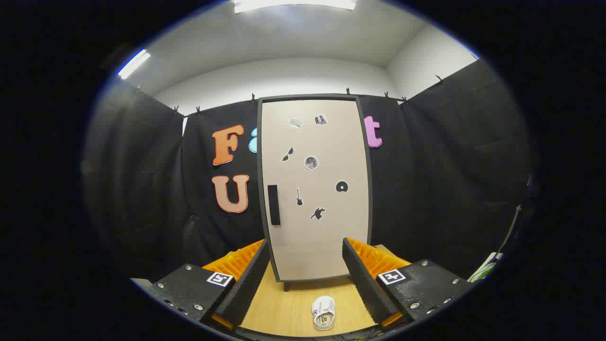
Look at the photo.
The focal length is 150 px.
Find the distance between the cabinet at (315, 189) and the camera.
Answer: 478 mm
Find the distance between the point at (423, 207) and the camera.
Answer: 953 mm
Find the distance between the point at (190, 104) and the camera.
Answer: 1091 mm
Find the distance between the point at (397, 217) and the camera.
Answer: 1132 mm
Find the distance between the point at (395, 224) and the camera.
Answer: 1134 mm
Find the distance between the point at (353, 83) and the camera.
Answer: 1143 mm
